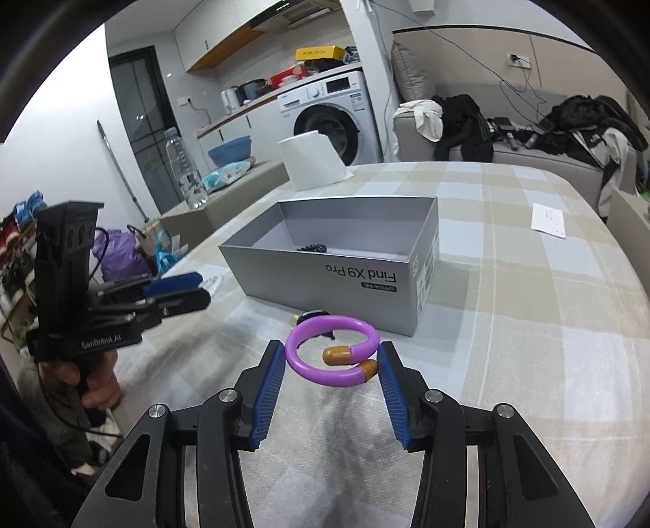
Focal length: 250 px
Query: Camera-to-point x=362, y=459 range? (Unit: millimeters) Tell me briefly.
Result: Estimated at 111 mm.
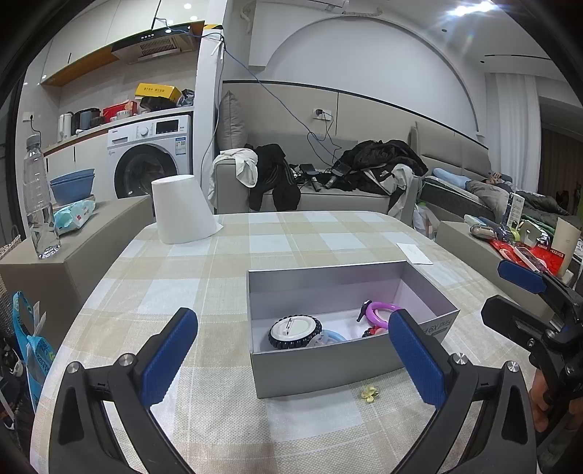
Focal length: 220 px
Query: Camera-to-point x=321, y=392 range? (Unit: millimeters) Tell me briefly.
Result: Estimated at 157 mm.
